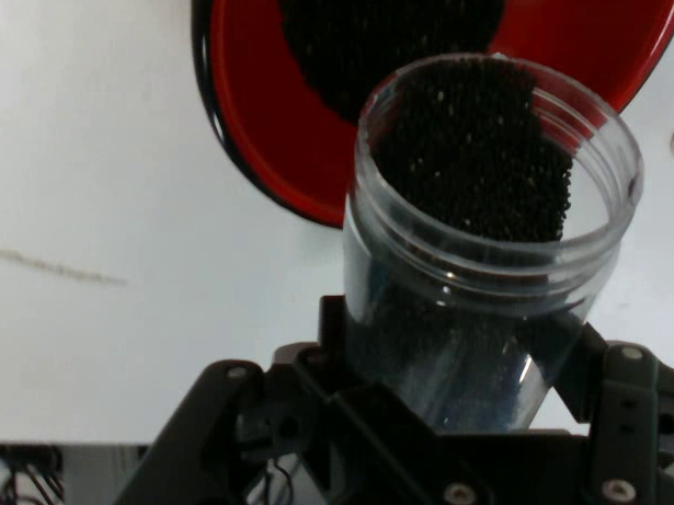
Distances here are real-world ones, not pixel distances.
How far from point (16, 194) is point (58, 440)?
6.53 inches

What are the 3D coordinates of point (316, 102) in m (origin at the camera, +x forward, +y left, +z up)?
(0.242, 0.008, 0.055)

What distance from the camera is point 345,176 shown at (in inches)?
9.36

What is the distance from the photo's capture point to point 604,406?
11.9 centimetres

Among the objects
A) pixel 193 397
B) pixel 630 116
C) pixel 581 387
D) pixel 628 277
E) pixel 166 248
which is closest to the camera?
pixel 193 397

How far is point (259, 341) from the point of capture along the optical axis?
0.357 metres

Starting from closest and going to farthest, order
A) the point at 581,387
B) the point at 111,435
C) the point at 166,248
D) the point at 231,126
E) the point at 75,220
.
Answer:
the point at 581,387 < the point at 231,126 < the point at 75,220 < the point at 166,248 < the point at 111,435

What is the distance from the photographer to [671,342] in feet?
1.687

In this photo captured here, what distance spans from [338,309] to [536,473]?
8.2 centimetres

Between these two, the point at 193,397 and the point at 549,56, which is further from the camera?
the point at 549,56

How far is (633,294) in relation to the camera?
449 mm

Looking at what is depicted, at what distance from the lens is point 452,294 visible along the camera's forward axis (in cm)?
14.7

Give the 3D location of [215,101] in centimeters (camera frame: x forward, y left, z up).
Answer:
(18.2, 3.3, 4.2)

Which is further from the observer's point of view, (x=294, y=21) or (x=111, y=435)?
(x=111, y=435)

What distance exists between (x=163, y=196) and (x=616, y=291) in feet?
1.009

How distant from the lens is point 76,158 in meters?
0.252

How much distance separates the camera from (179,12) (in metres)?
0.228

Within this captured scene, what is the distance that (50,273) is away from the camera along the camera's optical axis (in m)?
0.284

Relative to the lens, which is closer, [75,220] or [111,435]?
[75,220]

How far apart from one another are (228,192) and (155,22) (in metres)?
0.079

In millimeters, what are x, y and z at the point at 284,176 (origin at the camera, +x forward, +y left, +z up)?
(214, 17, 25)

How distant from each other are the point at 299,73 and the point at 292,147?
0.033 metres

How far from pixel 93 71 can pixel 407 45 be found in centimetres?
11.2
